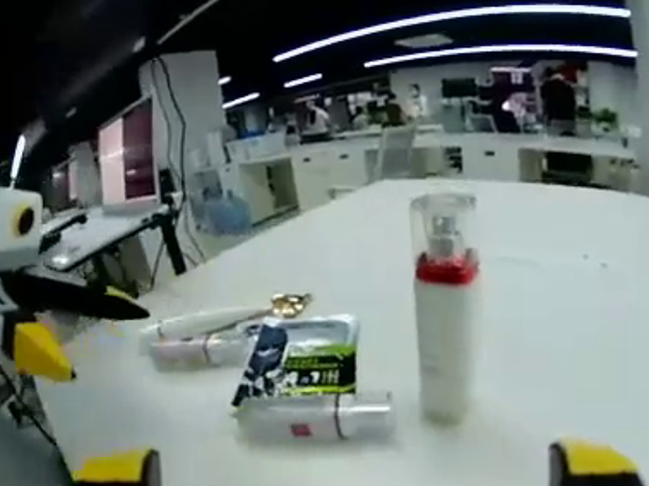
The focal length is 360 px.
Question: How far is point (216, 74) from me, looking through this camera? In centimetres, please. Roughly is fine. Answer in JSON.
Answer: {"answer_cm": 482}

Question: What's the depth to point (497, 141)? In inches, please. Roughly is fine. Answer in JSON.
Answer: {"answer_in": 89}

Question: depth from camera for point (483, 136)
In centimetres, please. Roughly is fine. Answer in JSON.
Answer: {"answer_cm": 272}

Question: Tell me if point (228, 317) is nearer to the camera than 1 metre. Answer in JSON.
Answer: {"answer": true}

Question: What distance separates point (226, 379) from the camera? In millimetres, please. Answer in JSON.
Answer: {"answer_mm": 343}

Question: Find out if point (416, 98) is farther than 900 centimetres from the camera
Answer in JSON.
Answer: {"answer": false}

